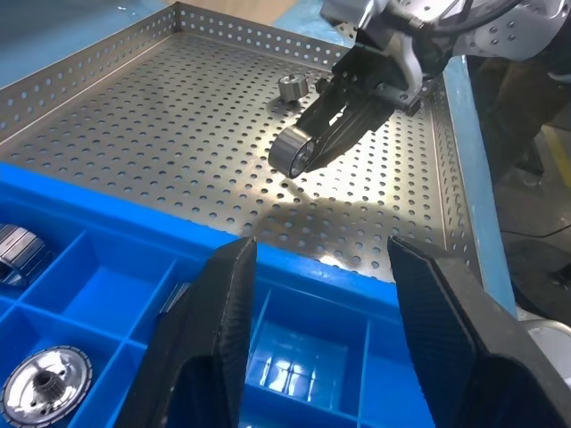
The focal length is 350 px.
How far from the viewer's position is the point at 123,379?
0.171 metres

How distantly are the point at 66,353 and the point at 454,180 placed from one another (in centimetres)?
32.8

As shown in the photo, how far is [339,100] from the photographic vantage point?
0.272m

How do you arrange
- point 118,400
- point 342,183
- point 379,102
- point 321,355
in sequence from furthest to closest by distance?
point 342,183, point 379,102, point 321,355, point 118,400

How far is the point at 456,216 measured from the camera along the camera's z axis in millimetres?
302

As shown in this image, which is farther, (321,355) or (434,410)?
(321,355)

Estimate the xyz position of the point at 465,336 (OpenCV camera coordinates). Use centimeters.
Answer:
(3.3, 2.2, 6.4)

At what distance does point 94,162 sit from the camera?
0.999ft

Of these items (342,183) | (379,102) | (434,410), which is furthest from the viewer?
(342,183)

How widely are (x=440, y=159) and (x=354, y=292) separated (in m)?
0.256

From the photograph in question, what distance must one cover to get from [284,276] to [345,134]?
13.4cm

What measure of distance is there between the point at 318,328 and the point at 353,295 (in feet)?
0.116

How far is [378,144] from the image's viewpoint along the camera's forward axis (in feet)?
1.297

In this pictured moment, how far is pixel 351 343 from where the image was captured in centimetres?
21.0

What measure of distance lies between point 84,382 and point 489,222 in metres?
0.349

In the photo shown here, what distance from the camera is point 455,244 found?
0.286m

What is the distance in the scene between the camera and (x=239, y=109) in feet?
1.317

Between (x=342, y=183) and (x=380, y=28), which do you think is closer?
(x=380, y=28)

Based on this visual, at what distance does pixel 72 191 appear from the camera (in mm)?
203

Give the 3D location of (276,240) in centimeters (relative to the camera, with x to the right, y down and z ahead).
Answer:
(-0.6, 1.8, 27.6)

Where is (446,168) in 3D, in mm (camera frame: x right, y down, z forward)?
(166, -50, 358)

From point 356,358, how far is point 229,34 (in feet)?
1.614

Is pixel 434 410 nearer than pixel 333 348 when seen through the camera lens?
Yes
